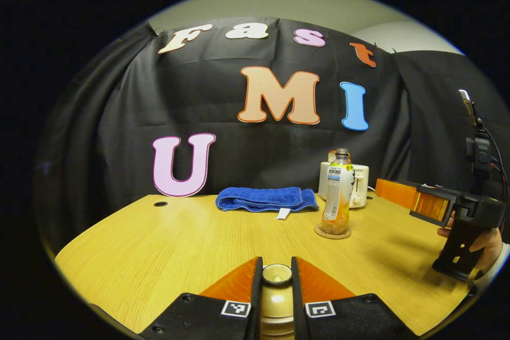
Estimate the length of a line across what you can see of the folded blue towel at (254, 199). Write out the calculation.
Real size ≈ 32.3 cm
Edges: (215, 199), (315, 199)
Size in the image = 315 − 215 = 100 px
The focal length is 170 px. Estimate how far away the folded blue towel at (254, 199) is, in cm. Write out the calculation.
Distance from the camera = focal length × real size ÷ size in the image = 170 × 32.3 ÷ 100 = 54.9 cm
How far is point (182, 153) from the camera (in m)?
0.595
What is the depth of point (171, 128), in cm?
55.6
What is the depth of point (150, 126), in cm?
51.9
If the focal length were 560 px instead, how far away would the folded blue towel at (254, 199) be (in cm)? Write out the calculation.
Distance from the camera = focal length × real size ÷ size in the image = 560 × 32.3 ÷ 100 = 180.9 cm
